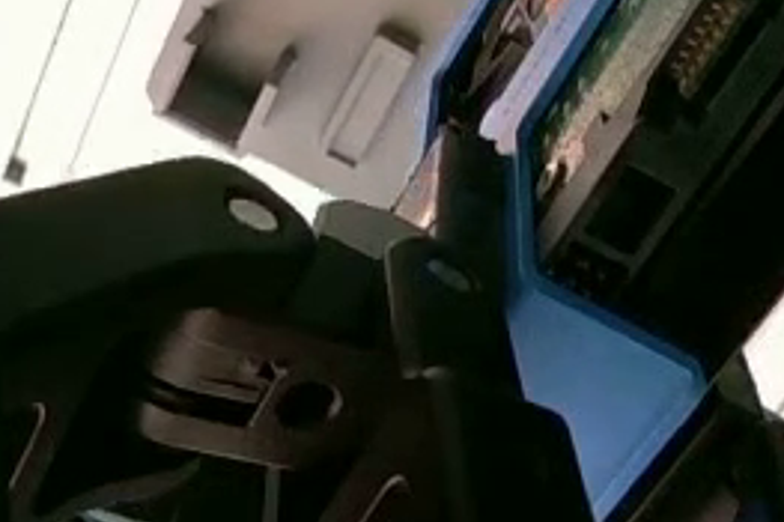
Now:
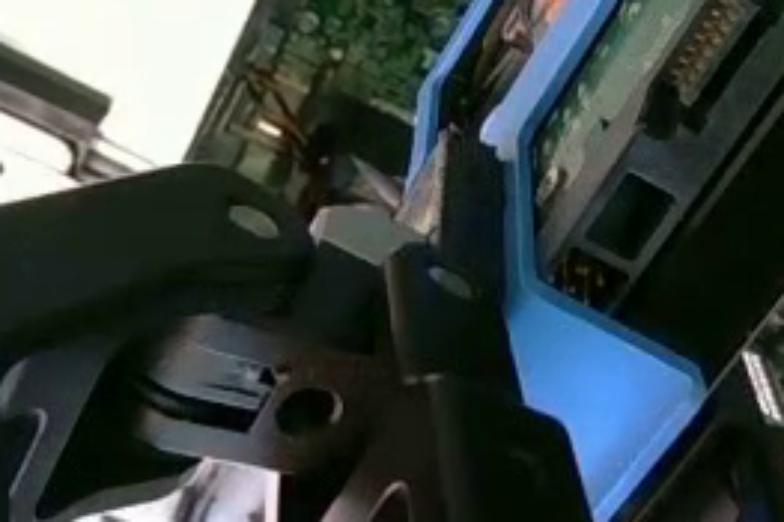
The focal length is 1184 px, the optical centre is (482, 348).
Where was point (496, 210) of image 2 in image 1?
moved
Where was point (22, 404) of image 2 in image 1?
on the gripper
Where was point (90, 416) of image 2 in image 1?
on the gripper
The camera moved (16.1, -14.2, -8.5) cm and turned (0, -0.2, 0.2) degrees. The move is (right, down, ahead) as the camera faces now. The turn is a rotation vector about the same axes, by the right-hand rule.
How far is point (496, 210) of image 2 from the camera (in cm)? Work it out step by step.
In image 1: it moved, so can't triangulate
Estimated depth ≈ 14.5 cm
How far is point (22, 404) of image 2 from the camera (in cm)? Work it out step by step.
In image 1: it moves with the camera, so can't triangulate
Estimated depth ≈ 8.9 cm
